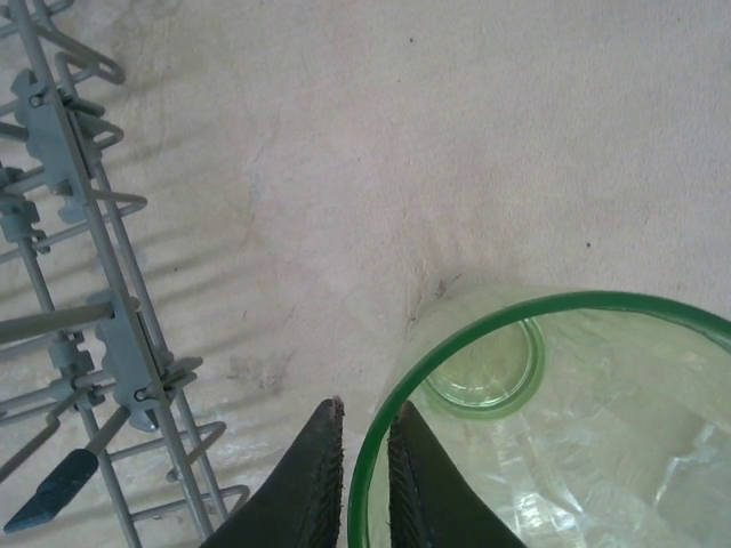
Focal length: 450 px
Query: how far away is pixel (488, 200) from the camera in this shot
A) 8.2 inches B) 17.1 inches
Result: A)
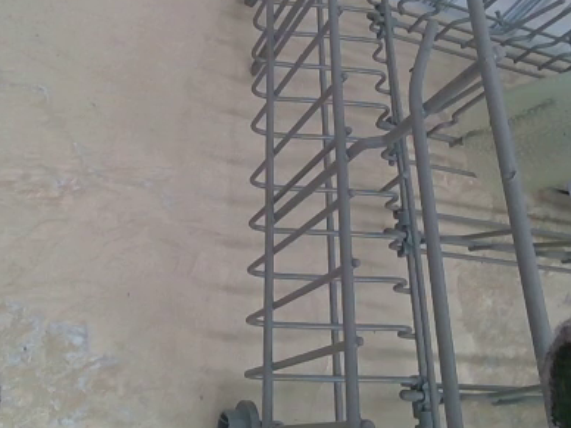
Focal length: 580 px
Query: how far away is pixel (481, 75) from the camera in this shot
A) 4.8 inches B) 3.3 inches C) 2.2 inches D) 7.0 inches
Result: D)
